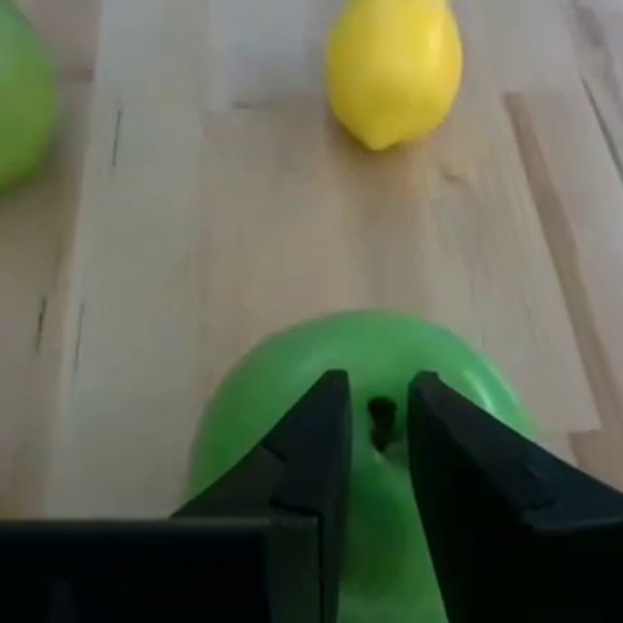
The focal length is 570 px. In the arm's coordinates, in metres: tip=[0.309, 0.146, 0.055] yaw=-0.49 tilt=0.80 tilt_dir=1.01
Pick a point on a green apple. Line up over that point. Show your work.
Green apple: pixel (366, 374)
Going straight down, the gripper lands at: (390, 412)
Error right in the picture ≈ -0.004 m
Error up in the picture ≈ 0.008 m
Picture right, in the arm's axes = (cos(yaw), sin(yaw)) = (cos(-0.49), sin(-0.49)) = (0.882, -0.471)
Picture up, in the arm's axes = (-sin(yaw), cos(yaw)) = (0.471, 0.882)
Move = error right · picture right + error up · picture up = -0.004 · (0.882, -0.471) + 0.008 · (0.471, 0.882) = (0.000, 0.009) m
New position = tip + move = (0.309, 0.146) + (0.000, 0.009) = (0.309, 0.155) m
Distance to move = √(0.000² + 0.009²) = 0.009 m
Lined up already (within 0.02 m)? 0.009 < 0.02, so yes
